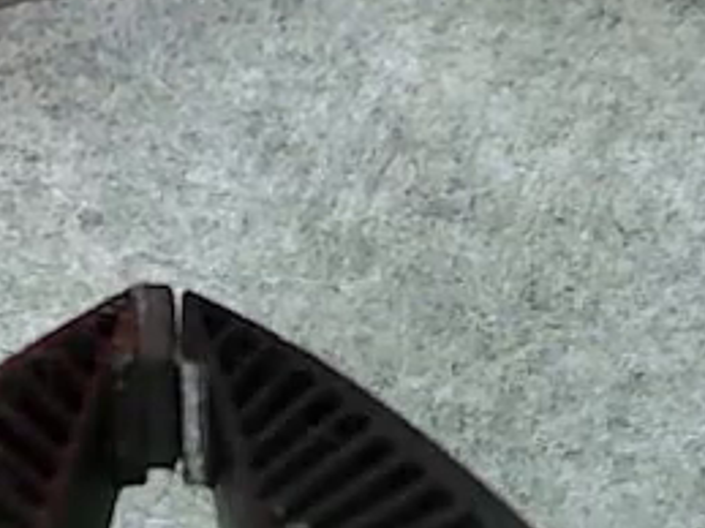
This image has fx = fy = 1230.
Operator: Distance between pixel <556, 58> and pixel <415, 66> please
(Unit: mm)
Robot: approx. 23mm
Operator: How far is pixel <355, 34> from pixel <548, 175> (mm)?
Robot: approx. 43mm
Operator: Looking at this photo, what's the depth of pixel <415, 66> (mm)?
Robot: approx. 205mm
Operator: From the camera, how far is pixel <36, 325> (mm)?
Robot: approx. 223mm
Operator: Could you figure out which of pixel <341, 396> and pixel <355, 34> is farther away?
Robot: pixel <355, 34>
